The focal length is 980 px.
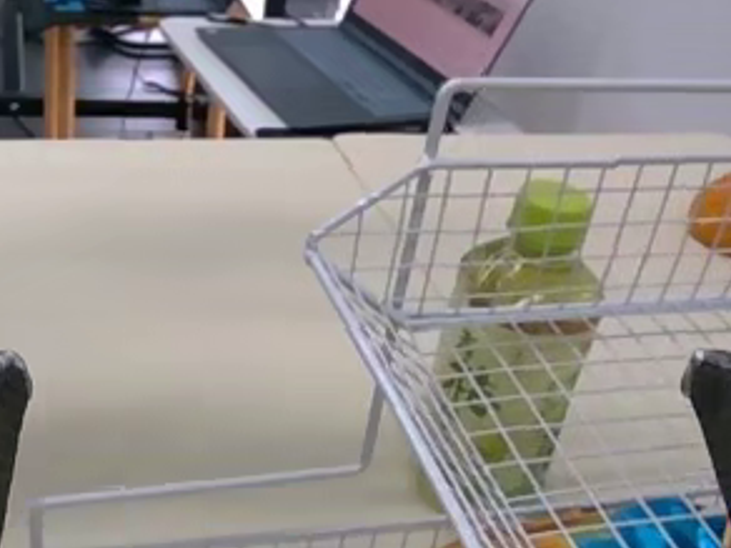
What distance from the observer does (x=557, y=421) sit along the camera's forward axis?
45.7 cm

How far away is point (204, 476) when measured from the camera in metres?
0.458

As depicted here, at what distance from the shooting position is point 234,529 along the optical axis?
1.428 feet

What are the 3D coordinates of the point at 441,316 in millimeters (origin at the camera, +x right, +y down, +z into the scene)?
(27, 16, 360)

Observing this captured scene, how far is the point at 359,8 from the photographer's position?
1.262 meters

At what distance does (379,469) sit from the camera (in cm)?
48.0

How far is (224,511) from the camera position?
0.443 metres

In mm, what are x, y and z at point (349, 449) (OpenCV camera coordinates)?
(-9, 89, 490)

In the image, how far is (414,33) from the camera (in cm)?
117.1

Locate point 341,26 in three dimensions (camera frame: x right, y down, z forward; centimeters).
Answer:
(-3.4, -32.1, 128.2)

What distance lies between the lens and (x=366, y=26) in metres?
1.239

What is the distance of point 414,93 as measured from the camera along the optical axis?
3.663 feet
